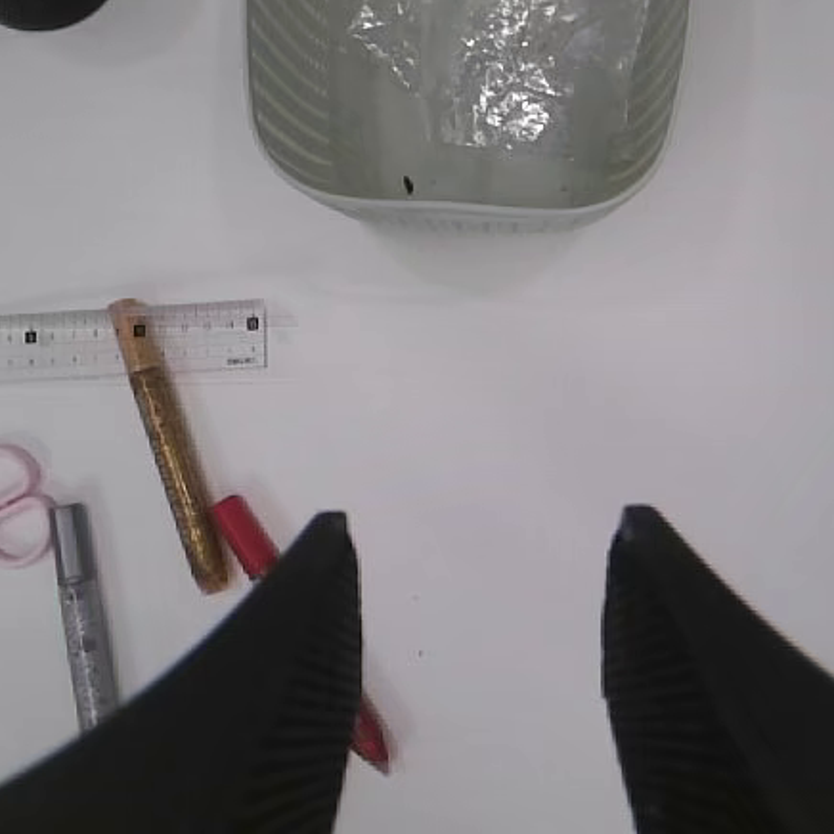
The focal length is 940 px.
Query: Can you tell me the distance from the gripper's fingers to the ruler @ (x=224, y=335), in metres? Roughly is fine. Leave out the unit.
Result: 0.31
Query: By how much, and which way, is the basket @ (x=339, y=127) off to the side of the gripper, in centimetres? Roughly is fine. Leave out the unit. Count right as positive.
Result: -5
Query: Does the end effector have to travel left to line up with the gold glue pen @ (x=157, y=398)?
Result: yep
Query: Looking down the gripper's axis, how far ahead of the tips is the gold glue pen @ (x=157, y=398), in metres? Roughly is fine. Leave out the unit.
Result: 0.26
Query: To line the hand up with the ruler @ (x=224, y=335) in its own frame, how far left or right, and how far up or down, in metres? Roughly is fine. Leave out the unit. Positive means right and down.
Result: -0.11, 0.10
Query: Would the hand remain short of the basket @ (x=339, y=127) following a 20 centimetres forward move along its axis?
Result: yep
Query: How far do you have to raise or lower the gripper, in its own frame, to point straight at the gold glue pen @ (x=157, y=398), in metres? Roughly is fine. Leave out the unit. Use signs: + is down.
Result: 0.11
